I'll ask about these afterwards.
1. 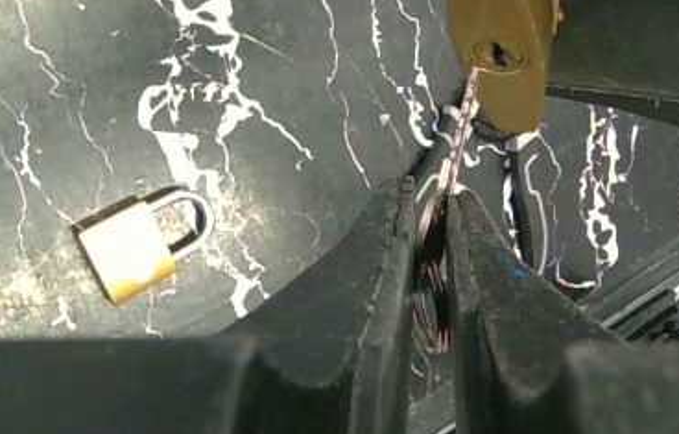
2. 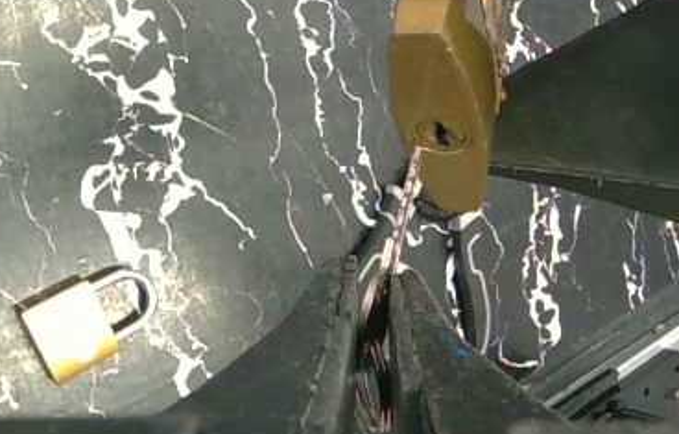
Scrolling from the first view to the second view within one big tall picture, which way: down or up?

up

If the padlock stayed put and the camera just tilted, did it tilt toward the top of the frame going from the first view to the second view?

yes

